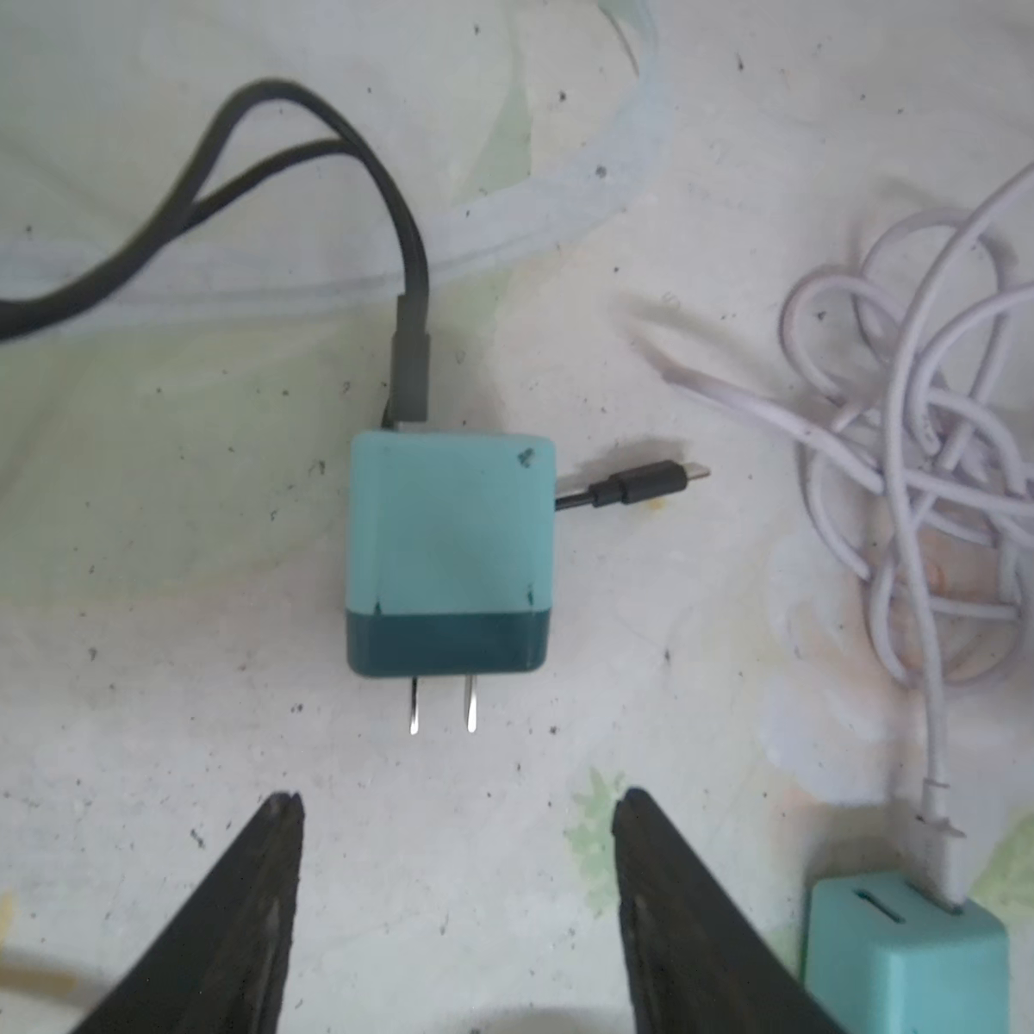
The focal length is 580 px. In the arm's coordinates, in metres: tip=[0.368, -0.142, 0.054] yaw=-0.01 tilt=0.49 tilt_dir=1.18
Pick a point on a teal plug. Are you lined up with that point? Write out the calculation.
Teal plug: at (903, 963)
Where the gripper would land: (427, 722)
Gap right in the image ≈ 0.113 m
Gap up in the image ≈ -0.055 m
Image right, in the arm's axes = (cos(yaw), sin(yaw)) = (cos(-0.01), sin(-0.01)) = (1.000, -0.010)
Image up, in the arm's axes = (-sin(yaw), cos(yaw)) = (0.010, 1.000)
Move = gap right * image right + gap up * image up = 0.113 * (1.000, -0.010) + (-0.055) * (0.010, 1.000) = (0.112, -0.056) m
New position = tip + move = (0.368, -0.142) + (0.112, -0.056) = (0.480, -0.198) m
Distance to move = sqrt(0.112^2 + (-0.056)^2) = 0.125 m
Lined up (within 0.02 m)? 0.125 >= 0.02, so no
